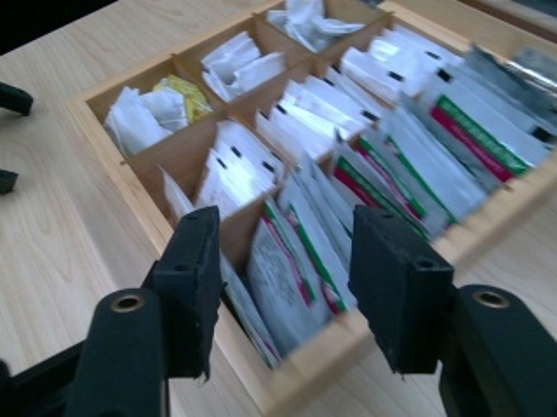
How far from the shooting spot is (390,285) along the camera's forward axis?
0.264ft

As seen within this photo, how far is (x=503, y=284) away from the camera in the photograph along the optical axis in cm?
23.5

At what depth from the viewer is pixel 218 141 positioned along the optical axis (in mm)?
234

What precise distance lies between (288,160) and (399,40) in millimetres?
127

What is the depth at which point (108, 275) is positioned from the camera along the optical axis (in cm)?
25.3

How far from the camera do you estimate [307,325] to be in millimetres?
161

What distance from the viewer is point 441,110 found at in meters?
0.210

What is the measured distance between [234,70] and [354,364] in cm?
21.0

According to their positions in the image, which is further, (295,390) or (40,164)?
(40,164)

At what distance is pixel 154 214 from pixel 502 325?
16.1 cm

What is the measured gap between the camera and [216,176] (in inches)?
8.94

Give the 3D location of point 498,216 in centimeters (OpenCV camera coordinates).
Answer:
(9.9, 0.4, 17.6)

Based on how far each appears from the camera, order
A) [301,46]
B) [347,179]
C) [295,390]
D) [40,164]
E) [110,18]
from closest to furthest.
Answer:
[295,390], [347,179], [301,46], [40,164], [110,18]

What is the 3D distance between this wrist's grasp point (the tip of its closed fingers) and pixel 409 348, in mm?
48

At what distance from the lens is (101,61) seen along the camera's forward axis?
0.389 metres

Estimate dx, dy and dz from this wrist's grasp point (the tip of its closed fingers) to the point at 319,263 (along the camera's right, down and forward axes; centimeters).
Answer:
(1.5, 1.7, 5.0)

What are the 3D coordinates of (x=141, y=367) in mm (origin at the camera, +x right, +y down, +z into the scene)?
(-19, 23, 52)

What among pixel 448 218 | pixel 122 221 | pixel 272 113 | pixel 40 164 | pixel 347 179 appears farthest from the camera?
pixel 40 164

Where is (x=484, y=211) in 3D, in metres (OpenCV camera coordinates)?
(0.093, 0.001, 0.177)

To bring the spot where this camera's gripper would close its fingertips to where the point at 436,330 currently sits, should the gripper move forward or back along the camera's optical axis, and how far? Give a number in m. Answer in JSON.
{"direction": "back", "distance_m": 0.036}

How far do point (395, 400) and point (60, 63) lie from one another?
43.9 cm

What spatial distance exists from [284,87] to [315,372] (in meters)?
0.174

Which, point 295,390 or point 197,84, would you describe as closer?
point 295,390

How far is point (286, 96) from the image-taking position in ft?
0.810

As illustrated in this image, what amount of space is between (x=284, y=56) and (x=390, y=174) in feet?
0.430

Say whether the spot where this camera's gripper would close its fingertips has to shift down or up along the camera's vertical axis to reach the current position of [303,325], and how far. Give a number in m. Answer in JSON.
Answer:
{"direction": "down", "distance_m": 0.044}
